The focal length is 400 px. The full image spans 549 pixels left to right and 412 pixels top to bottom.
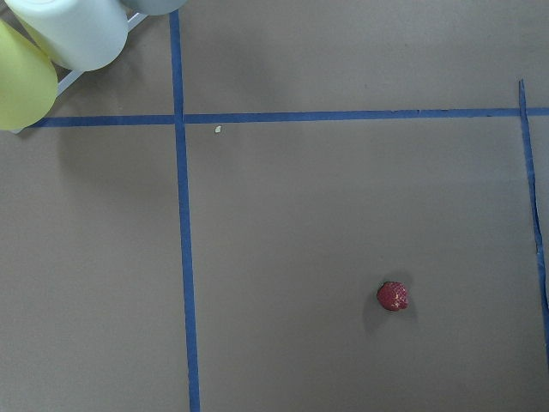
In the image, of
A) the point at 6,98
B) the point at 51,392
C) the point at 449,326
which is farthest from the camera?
the point at 449,326

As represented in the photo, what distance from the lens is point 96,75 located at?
40.4 centimetres

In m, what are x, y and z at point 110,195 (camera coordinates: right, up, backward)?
(-0.164, 0.013, -0.397)

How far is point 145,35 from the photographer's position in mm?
414

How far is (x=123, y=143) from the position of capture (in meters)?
0.403

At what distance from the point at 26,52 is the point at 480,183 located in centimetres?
45.6

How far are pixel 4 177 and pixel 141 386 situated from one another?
0.795ft

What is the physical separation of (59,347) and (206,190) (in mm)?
204

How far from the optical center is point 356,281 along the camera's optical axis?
0.428 m

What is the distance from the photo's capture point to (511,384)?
0.446 meters

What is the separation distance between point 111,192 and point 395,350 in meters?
0.339

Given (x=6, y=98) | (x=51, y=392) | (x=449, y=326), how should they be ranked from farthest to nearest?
(x=449, y=326) > (x=51, y=392) > (x=6, y=98)

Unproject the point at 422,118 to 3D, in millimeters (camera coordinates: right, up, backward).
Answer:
(168, 103, -454)

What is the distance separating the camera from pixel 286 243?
1.378ft

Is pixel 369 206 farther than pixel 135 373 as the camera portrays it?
Yes

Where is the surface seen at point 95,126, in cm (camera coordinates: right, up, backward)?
(-18.0, 8.2, -40.0)

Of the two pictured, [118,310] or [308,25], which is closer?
[118,310]

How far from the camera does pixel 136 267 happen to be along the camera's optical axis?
1.298ft

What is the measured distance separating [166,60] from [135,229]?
0.178 metres

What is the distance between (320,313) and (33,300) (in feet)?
0.923

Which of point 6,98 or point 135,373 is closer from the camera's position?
point 6,98

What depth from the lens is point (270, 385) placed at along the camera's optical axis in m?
0.406

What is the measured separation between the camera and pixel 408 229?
1.449 feet
